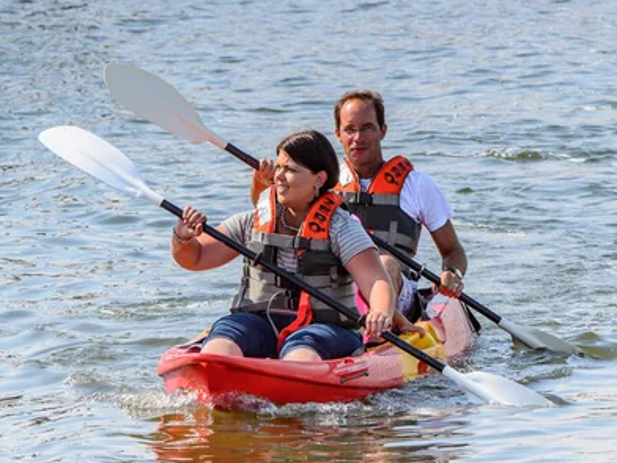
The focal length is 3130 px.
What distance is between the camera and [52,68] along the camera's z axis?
32451mm

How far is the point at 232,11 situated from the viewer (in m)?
38.8

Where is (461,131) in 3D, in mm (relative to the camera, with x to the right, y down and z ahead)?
(1296, -844, 26419)

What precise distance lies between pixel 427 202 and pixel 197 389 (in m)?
2.64

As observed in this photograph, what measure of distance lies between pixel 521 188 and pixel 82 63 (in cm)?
1104

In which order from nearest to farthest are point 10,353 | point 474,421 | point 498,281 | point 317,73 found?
point 474,421, point 10,353, point 498,281, point 317,73

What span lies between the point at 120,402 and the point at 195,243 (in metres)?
1.04

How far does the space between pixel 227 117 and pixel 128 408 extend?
14344 millimetres

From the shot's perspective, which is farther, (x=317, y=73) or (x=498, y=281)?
(x=317, y=73)

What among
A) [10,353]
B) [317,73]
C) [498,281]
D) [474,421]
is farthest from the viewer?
[317,73]

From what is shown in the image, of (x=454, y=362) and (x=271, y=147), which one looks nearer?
(x=454, y=362)

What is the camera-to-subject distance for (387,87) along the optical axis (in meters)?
30.3

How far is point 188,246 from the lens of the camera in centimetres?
1316

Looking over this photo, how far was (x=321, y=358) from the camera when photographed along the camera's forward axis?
43.2 ft

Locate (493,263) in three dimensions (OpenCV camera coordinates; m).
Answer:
(1.15, 0.20, 19.37)

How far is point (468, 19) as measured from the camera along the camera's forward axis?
3671 cm

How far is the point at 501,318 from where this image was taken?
52.3 ft

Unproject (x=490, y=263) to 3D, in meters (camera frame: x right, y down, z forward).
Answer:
(1.13, 0.20, 19.37)

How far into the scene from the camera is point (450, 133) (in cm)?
2634

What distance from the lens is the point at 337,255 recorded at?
1327 centimetres

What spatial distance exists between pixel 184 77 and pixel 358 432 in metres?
18.6

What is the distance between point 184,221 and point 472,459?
174cm

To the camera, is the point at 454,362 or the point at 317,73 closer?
the point at 454,362
